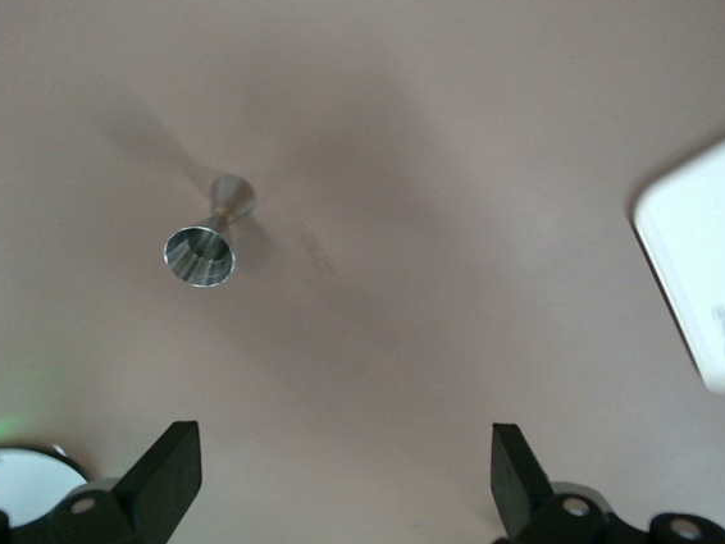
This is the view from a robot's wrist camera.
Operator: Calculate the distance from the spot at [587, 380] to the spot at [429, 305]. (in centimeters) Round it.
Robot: approx. 23 centimetres
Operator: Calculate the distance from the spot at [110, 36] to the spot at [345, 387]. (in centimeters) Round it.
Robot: approx. 40 centimetres
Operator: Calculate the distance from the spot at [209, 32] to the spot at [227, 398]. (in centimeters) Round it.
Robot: approx. 38 centimetres
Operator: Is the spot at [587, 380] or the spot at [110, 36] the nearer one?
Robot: the spot at [110, 36]
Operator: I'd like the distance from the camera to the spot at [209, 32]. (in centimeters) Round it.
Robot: approx. 38 centimetres
